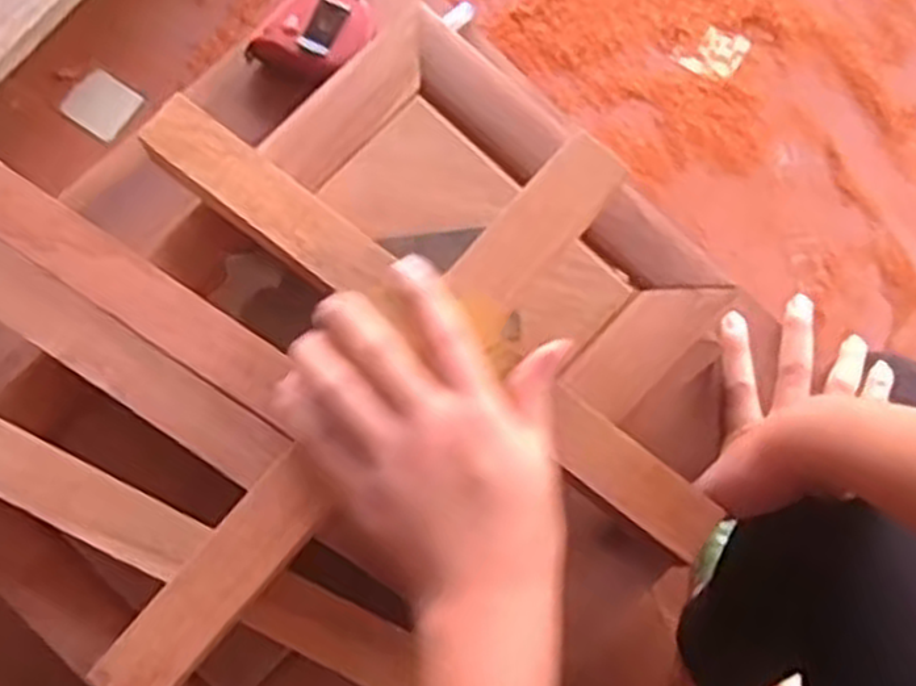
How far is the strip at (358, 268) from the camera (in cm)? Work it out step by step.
Edges: (173, 98), (715, 517)
Physical size: about 33.5 cm
Size in pixels = sqrt((715 - 173)^2 + (517 - 98)^2) = 685 px
Focal length: about 1020 px
Distance = focal length * physical size / size in pixels = 1020 * 33.5 / 685 = 49.9 cm
